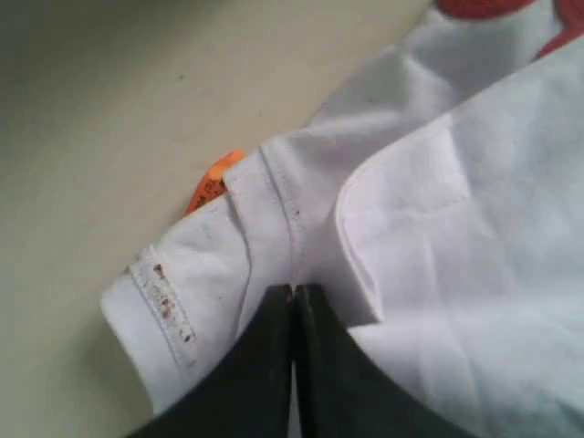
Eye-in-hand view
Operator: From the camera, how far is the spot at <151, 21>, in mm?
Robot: 221 mm
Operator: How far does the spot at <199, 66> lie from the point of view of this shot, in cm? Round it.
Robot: 21 cm
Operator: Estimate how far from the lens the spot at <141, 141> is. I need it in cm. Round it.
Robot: 21 cm
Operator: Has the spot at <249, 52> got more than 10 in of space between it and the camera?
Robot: No
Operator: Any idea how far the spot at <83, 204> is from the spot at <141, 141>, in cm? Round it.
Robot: 4 cm
